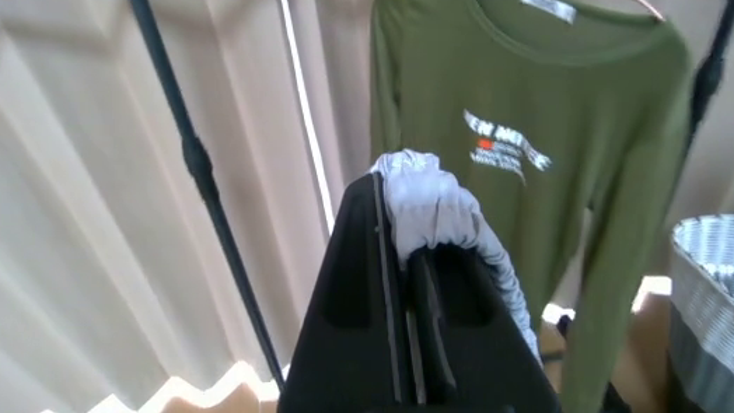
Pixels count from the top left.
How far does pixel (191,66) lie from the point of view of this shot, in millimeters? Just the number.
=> 687
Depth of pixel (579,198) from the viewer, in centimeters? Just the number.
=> 51.0
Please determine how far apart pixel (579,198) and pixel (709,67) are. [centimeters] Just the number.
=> 25.5
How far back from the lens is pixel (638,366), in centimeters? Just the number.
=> 119.2
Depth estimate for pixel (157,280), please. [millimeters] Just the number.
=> 953
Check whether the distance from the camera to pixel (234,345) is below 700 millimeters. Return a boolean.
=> false
